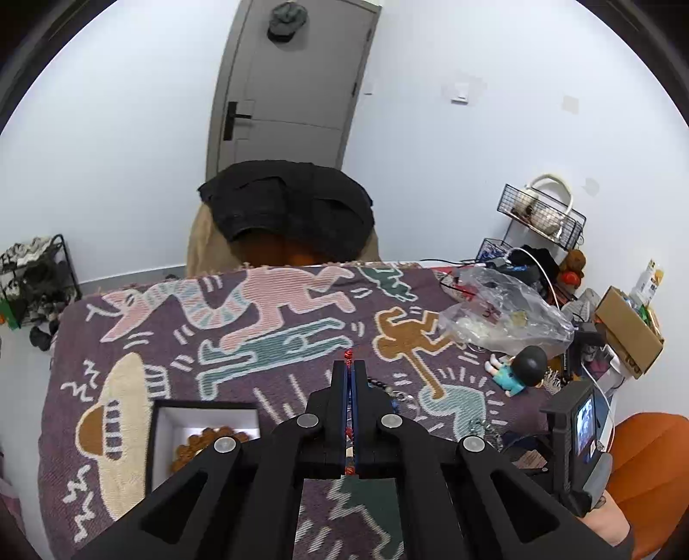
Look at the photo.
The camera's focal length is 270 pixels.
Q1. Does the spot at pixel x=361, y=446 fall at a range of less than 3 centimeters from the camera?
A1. nope

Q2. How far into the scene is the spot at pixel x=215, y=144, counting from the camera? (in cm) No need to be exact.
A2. 119

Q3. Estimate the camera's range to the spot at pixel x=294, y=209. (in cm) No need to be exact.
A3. 65

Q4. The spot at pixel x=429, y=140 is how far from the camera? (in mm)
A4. 1028

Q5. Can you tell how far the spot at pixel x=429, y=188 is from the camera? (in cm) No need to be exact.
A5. 110

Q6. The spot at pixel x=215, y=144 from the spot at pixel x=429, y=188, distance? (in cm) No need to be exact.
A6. 118

